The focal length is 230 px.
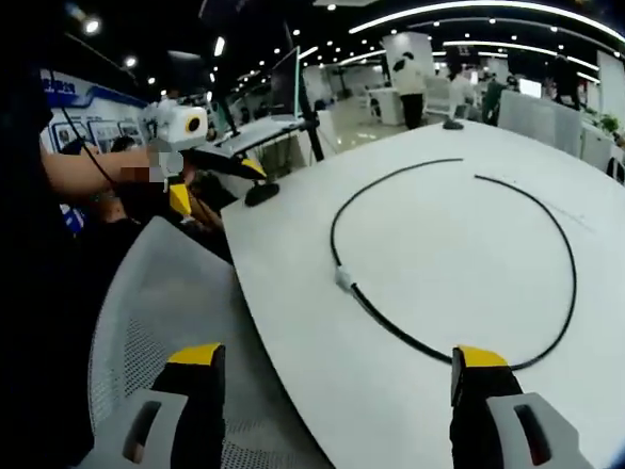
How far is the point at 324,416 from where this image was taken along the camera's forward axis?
16.1 centimetres

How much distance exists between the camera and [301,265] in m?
0.339

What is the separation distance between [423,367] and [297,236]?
0.973 feet

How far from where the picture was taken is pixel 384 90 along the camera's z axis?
3489 millimetres

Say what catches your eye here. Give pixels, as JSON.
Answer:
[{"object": "mesh chair", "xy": [172, 295]}]

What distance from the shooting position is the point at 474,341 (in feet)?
0.556

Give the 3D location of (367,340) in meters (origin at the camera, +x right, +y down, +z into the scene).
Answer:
(0.057, 0.113, 0.216)

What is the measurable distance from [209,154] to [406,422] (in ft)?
1.416

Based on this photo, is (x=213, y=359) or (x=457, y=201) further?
(x=457, y=201)

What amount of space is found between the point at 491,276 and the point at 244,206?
0.562 meters

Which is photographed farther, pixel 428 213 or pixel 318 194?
pixel 318 194

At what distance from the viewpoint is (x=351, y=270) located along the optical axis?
0.306 metres

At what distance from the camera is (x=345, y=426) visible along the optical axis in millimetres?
147

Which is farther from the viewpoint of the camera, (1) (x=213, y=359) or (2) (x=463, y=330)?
(2) (x=463, y=330)

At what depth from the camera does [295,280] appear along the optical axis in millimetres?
318

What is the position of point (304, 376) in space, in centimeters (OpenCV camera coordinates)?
(-1.1, 14.7, 20.1)

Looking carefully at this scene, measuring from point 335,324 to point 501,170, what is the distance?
55.5 cm

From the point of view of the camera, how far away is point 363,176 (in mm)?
533
